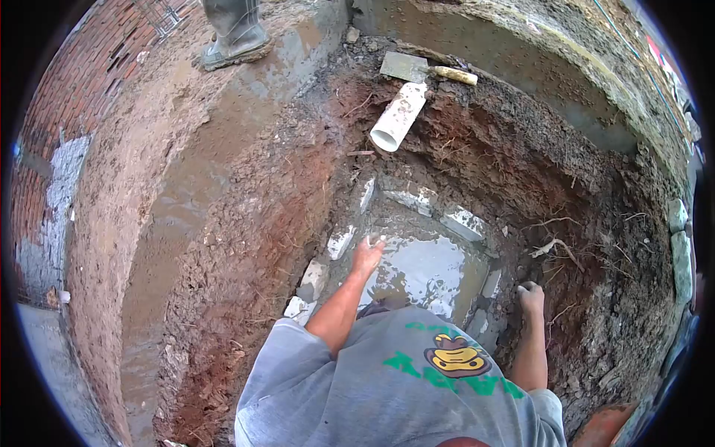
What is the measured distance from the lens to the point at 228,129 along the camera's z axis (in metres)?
0.43

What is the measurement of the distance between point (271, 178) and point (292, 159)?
80 mm

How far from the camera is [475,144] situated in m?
0.71

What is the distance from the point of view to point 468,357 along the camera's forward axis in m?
0.27

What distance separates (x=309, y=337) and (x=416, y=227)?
0.93m

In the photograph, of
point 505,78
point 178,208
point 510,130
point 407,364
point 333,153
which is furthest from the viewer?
point 333,153

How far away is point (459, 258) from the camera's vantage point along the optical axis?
1128mm

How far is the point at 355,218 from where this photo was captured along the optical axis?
3.597 feet

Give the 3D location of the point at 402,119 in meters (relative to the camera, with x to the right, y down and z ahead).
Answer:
(0.114, -0.281, 0.574)

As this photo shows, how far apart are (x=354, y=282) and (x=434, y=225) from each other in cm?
78.8

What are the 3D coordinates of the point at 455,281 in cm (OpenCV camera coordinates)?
(49.8, 30.8, 111.1)

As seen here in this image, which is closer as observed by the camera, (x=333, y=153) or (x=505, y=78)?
(x=505, y=78)

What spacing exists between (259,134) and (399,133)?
1.210 ft

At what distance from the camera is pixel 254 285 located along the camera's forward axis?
641 millimetres

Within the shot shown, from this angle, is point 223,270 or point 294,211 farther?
point 294,211

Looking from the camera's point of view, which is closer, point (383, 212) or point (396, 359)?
point (396, 359)

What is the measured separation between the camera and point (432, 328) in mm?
387

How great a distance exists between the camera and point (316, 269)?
1003 millimetres

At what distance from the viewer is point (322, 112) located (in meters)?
0.63

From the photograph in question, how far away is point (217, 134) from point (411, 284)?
106.4 cm

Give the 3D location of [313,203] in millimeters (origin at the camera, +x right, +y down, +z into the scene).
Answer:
(-161, -67, 786)

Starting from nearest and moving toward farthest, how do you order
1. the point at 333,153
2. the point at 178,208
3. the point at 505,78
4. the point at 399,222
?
the point at 178,208
the point at 505,78
the point at 333,153
the point at 399,222

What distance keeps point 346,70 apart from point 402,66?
18.2 centimetres
